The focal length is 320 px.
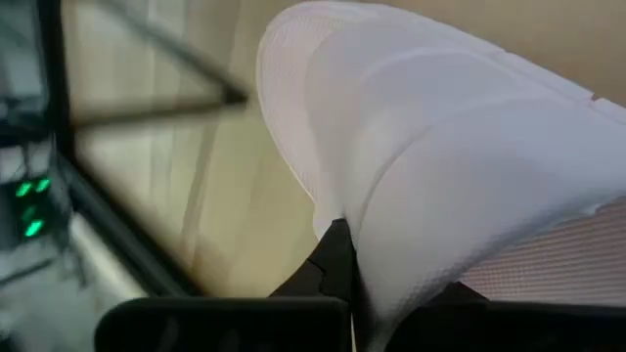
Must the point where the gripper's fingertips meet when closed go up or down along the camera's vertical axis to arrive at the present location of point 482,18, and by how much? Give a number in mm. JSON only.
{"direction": "up", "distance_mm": 83}

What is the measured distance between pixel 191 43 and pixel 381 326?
0.225 m

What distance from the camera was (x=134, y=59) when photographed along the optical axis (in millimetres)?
267

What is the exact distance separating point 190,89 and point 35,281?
428.2 cm

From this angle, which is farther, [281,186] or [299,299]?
[281,186]

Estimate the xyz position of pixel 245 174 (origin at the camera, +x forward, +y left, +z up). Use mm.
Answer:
(226, 50, 3)

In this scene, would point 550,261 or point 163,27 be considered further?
point 163,27

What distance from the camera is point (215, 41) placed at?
0.683ft

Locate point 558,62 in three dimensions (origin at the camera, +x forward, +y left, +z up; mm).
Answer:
(115, -89, 43)

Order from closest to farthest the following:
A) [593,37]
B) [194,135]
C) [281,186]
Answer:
[593,37] < [281,186] < [194,135]

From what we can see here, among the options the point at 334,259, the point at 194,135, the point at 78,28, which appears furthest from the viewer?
the point at 78,28

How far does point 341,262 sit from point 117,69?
0.308m

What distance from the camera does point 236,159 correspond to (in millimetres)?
228

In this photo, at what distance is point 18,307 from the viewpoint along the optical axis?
327.3 centimetres

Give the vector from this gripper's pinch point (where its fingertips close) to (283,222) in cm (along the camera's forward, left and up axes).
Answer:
(10.7, 3.3, -1.1)

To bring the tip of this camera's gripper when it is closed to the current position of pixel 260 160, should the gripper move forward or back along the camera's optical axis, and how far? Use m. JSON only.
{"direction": "forward", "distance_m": 0.104}

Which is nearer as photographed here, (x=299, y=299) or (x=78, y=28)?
(x=299, y=299)

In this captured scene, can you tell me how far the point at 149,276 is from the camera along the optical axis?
328mm

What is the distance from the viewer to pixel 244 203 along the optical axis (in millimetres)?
235

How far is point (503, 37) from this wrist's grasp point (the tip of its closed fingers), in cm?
9.8

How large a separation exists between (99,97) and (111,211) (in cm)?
12.7

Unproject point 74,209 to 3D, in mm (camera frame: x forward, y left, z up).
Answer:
(412, 317, -41)

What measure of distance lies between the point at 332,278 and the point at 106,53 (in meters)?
0.329

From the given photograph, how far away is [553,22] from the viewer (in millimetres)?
113

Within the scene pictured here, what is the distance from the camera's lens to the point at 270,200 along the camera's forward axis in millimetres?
218

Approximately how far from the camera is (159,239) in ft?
1.066

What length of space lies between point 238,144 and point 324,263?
16.6 centimetres
